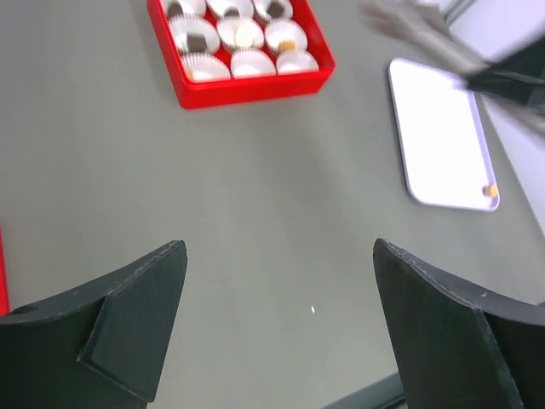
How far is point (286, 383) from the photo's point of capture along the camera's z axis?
0.415m

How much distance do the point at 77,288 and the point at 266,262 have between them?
0.369 meters

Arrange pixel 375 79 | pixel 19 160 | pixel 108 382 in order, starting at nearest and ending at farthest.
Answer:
pixel 108 382 < pixel 19 160 < pixel 375 79

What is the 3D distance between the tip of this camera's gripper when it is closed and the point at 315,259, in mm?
341

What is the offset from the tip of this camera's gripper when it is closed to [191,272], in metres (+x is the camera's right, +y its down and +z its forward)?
(-0.108, 0.065, 0.266)

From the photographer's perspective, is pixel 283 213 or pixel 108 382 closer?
pixel 108 382

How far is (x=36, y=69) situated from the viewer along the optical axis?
42.4 centimetres

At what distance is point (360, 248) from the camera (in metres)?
0.512

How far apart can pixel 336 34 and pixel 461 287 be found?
663 millimetres

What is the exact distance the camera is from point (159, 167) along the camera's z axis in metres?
0.442

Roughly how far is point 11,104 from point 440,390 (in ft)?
1.681

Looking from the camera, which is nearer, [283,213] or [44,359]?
[44,359]

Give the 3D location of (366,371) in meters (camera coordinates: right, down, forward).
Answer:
(0.124, 0.230, 0.457)

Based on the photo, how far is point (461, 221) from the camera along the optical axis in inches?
23.86

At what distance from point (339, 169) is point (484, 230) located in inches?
12.45

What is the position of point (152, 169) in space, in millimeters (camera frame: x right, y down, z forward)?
(-164, -46, 438)

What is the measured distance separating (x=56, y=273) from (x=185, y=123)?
25.0 centimetres

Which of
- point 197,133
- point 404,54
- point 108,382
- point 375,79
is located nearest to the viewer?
point 108,382

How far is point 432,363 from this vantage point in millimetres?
91

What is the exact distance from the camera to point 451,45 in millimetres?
363

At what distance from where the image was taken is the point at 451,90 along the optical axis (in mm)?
713

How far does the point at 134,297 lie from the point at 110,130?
1.313 feet

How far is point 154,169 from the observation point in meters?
0.439

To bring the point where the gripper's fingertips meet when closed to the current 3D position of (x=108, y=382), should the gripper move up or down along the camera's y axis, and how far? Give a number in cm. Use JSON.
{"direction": "down", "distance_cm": 2.6}

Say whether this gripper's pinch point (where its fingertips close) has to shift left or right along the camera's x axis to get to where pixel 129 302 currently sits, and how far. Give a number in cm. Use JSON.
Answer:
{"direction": "left", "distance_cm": 4.3}

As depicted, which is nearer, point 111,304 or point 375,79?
point 111,304

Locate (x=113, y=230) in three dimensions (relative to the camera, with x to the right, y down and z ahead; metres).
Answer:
(-0.197, 0.031, 0.399)
